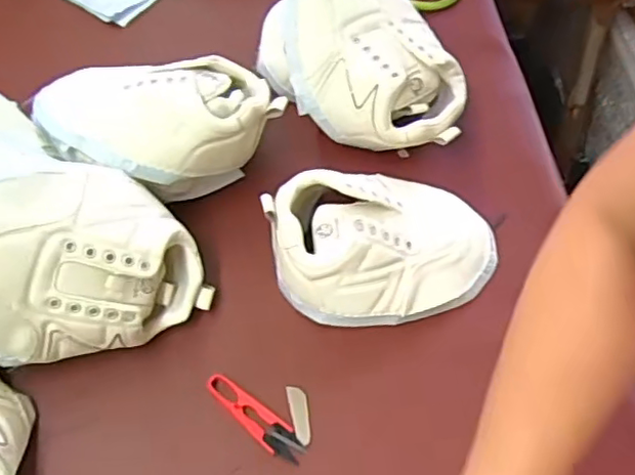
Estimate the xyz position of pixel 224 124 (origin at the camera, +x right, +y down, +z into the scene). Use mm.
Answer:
(-84, -102, 585)

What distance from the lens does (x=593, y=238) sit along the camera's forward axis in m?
0.367

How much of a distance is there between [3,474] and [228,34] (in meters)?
0.643

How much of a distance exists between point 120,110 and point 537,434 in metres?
0.446

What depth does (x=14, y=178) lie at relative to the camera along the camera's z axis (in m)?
0.489

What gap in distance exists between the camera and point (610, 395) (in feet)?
1.237

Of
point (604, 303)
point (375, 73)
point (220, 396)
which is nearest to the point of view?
point (604, 303)

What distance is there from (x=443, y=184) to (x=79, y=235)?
0.355 m

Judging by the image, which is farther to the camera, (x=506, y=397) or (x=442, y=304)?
(x=442, y=304)

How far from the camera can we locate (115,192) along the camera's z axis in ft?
1.761

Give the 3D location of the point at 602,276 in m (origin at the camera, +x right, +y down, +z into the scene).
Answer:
(0.162, 0.022, 0.368)

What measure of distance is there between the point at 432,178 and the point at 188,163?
0.808 ft

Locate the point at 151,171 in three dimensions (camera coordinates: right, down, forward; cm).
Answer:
(-14.9, -5.9, 58.1)

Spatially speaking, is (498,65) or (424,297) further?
(498,65)

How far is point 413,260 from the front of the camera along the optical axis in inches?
23.23

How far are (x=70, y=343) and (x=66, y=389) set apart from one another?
48 mm

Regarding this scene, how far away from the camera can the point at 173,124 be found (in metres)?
0.576

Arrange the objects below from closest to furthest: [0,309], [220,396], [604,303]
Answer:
[604,303], [0,309], [220,396]

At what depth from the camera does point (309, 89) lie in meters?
0.653

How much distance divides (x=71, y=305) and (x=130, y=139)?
15.9 centimetres

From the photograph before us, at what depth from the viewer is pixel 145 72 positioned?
611 mm

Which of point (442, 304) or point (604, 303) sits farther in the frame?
point (442, 304)

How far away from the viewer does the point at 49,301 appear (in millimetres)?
500
